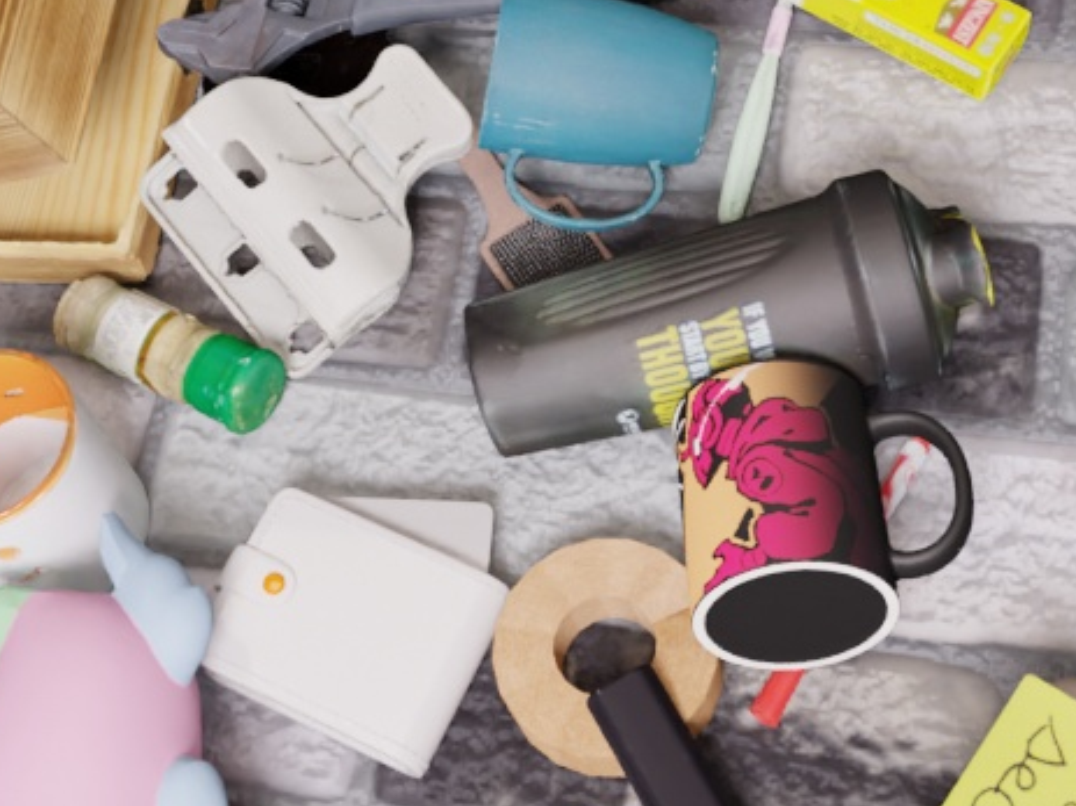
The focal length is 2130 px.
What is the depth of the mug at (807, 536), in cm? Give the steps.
Edges: (803, 358), (803, 672)
Actual span across the line of sight ≈ 12.7 cm
Span in pixels = 672 - 358 = 314 px
Distance = focal length · actual span / span in pixels = 2130 · 12.7 / 314 = 86.1 cm
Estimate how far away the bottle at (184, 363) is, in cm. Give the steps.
Edges: (61, 297), (278, 405)
Actual span across the line of sight ≈ 11.2 cm
Span in pixels = √((278 - 61)² + (405 - 297)²) = 242 px
Distance = focal length · actual span / span in pixels = 2130 · 11.2 / 242 = 98.6 cm
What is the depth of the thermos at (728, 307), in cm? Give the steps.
Edges: (475, 396), (984, 250)
Actual span across the line of sight ≈ 23.0 cm
Span in pixels = √((984 - 475)² + (396 - 250)²) = 530 px
Distance = focal length · actual span / span in pixels = 2130 · 23.0 / 530 = 92.4 cm
